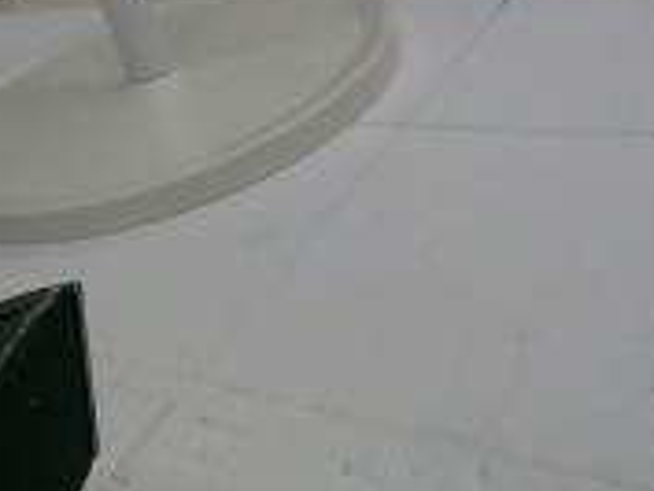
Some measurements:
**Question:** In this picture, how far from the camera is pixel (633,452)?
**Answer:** Estimated at 149 millimeters.

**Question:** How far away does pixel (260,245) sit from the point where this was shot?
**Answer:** That's 237 millimeters.

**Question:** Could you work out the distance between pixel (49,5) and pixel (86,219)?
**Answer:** Around 324 millimeters.

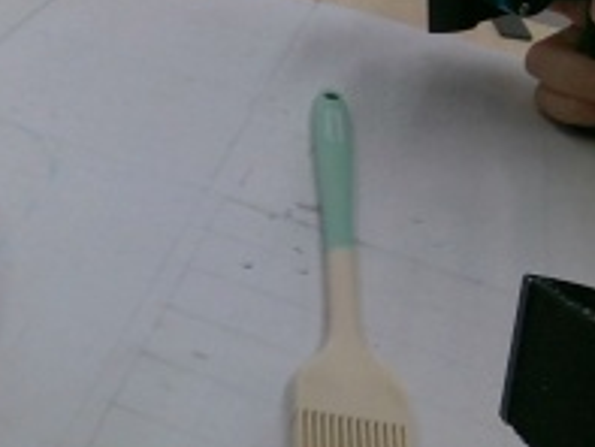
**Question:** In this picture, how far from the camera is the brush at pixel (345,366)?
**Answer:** Estimated at 196 millimeters.

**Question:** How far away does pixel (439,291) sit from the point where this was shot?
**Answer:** That's 238 millimeters.

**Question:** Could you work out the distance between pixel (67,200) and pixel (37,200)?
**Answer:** Around 11 millimeters.

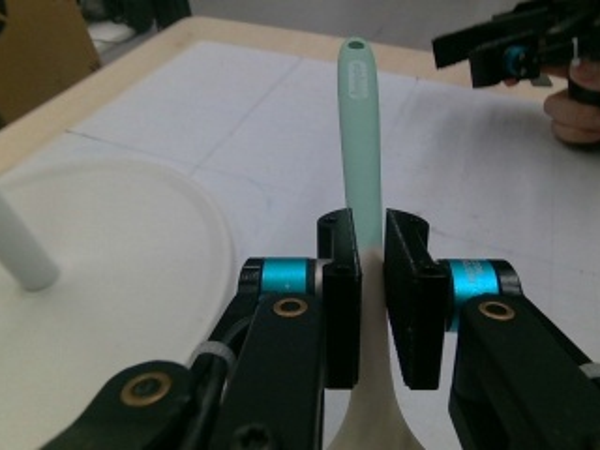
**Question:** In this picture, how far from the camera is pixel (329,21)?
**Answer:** Estimated at 2239 millimeters.

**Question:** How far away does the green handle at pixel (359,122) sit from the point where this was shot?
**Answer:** That's 118 millimeters.

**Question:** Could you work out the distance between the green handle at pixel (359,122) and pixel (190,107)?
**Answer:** Around 289 millimeters.

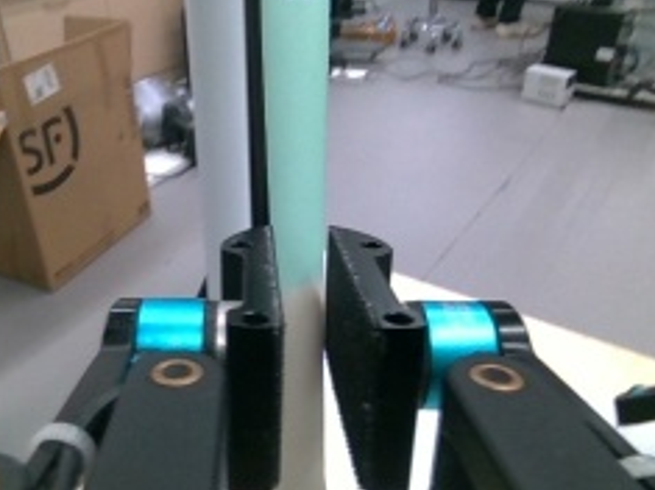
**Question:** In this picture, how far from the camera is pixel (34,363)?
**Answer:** Estimated at 1469 millimeters.

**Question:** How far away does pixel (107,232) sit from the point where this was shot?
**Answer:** That's 1931 millimeters.

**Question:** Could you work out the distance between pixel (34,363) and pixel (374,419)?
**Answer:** Around 1607 millimeters.

